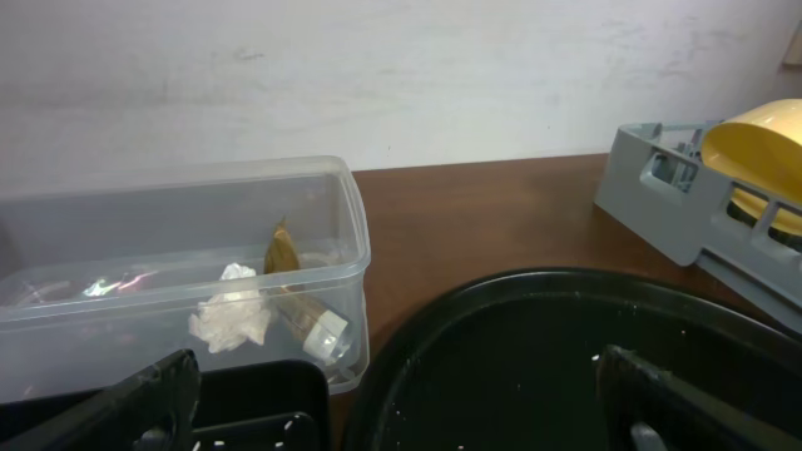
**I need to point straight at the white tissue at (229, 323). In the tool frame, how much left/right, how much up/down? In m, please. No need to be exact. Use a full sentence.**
The alignment correction needed for the white tissue at (229, 323) in the tool frame is 0.10 m left and 0.08 m down.

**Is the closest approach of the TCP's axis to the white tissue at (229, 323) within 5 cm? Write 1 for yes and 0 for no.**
0

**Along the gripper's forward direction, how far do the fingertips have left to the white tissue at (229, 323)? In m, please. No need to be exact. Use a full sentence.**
The forward offset of the white tissue at (229, 323) from the gripper's fingertips along the gripper's pointing direction is 0.12 m.

